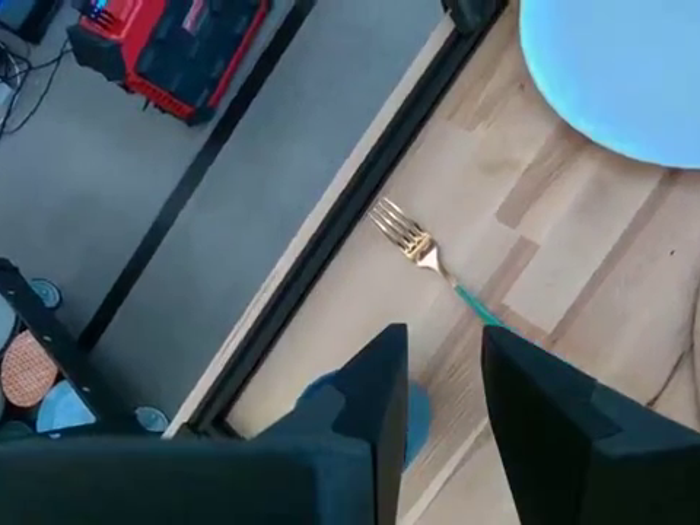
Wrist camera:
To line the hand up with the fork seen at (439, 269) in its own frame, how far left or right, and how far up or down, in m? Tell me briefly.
Shift 0.014 meters to the right and 0.077 meters down.
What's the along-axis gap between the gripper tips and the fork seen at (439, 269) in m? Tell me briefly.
0.262 meters from the fingertips.
